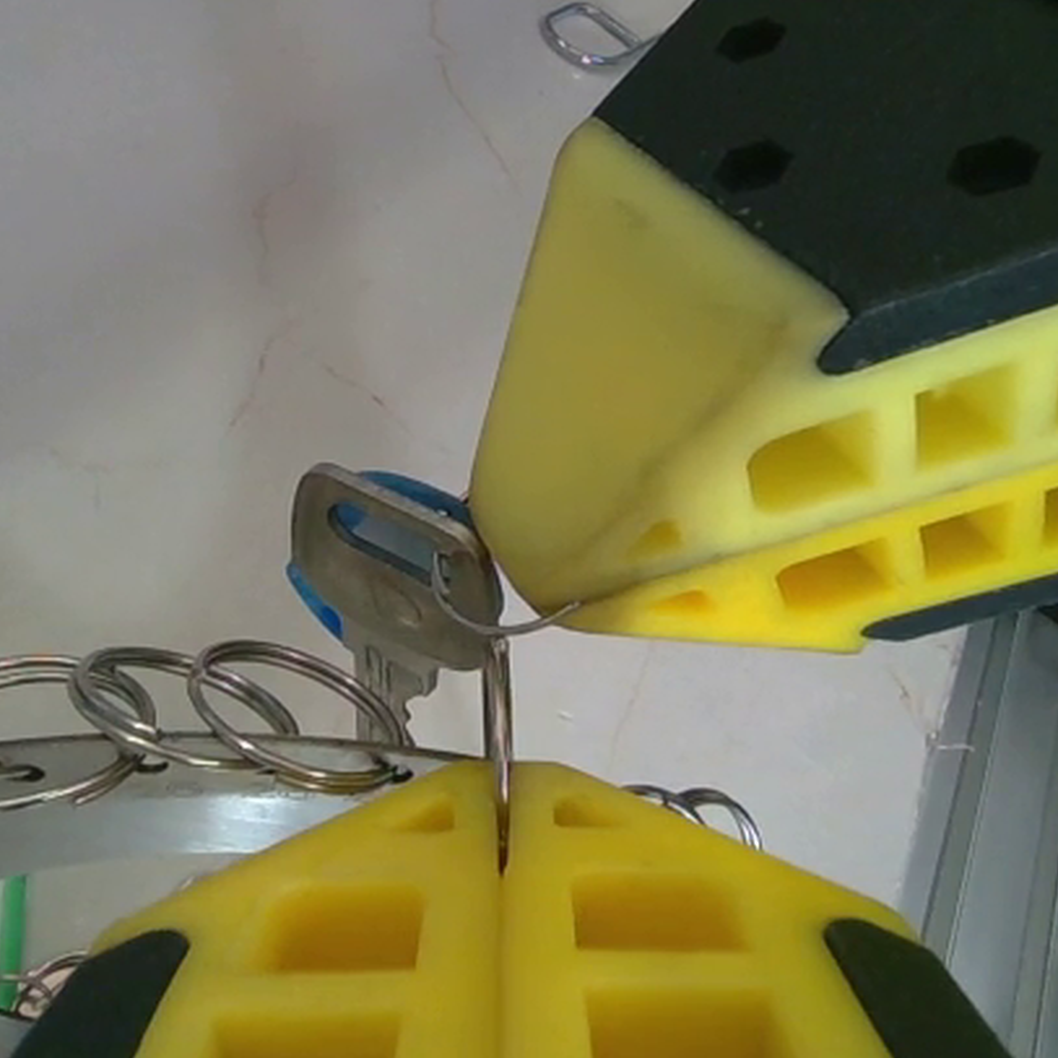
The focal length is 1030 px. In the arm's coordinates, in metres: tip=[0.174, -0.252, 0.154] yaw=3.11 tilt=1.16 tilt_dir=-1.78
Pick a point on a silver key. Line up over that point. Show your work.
Silver key: at (370, 570)
Where the gripper would land: (241, 1041)
Gap right in the picture ≈ -0.015 m, after correcting for the viewing angle (in raw pixels, the point is right of the landing spot)
Gap up in the picture ≈ 0.023 m
Picture right, in the arm's axes = (cos(yaw), sin(yaw)) = (cos(3.11), sin(3.11)) = (-1.000, 0.032)
Picture up, in the arm's axes = (-sin(yaw), cos(yaw)) = (-0.032, -1.000)
Move = gap right × picture right + gap up × picture up = -0.015 × (-1.000, 0.032) + 0.023 × (-0.032, -1.000) = (0.014, -0.023) m
New position = tip + move = (0.174, -0.252) + (0.014, -0.023) = (0.188, -0.275) m
Length of the move = √(0.014² + (-0.023)²) = 0.027 m
Lined up before the move (within 0.02 m)? 0.027 ≥ 0.02, so no
